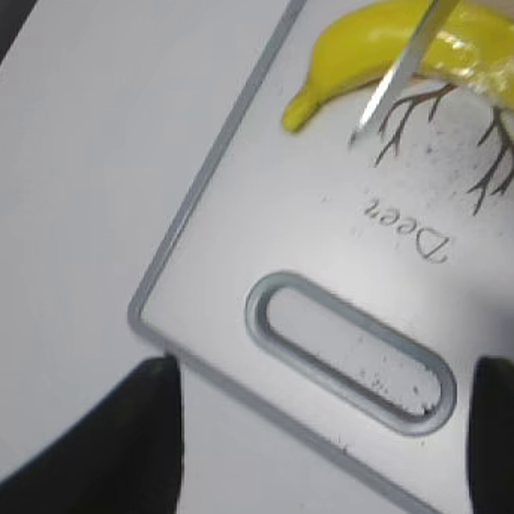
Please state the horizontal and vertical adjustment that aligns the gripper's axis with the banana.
7.0 cm right / 2.8 cm up
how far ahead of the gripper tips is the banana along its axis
22.2 cm
